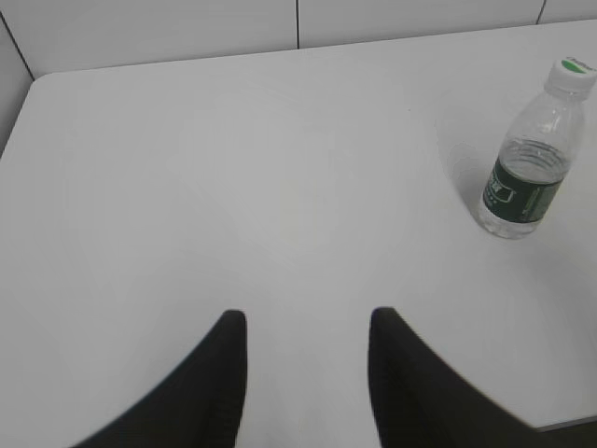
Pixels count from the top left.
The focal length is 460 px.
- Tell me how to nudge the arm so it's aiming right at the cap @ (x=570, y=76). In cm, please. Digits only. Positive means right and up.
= (+18.9, +4.7)
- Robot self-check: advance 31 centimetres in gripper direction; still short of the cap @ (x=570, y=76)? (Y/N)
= N
